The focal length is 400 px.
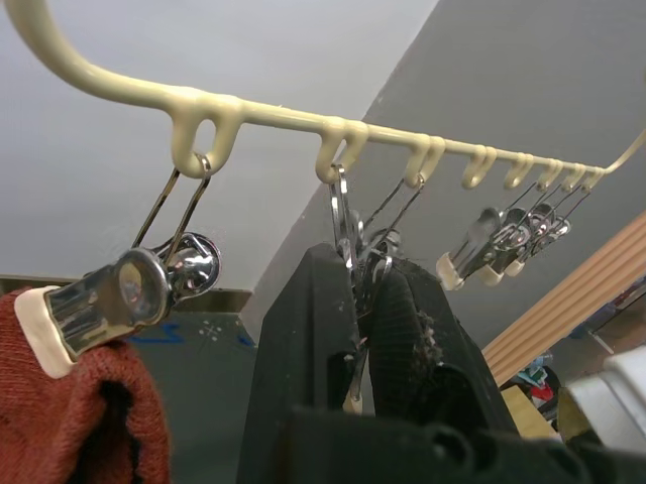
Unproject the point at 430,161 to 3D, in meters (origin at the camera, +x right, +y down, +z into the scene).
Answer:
(0.033, -0.025, 0.122)

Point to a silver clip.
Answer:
(122, 296)

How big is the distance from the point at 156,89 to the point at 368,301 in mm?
66

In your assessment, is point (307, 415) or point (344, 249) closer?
point (307, 415)

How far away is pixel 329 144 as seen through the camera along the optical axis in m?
0.11

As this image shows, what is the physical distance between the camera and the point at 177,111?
0.09 metres

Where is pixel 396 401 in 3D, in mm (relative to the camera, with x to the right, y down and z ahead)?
(13, 28, 69)

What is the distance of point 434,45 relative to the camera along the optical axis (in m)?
0.86

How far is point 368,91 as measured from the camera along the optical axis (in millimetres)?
982

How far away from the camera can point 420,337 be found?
0.07 m

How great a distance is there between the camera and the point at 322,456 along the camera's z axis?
4.7 cm

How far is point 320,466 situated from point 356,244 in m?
0.06

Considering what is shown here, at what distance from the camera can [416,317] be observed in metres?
0.07

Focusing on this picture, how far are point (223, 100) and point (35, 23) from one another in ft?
0.12

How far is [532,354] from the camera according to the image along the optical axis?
0.50 meters

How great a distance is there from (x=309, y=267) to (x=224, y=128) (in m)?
0.04

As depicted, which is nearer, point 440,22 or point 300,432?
point 300,432

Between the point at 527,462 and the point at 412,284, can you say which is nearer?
the point at 527,462
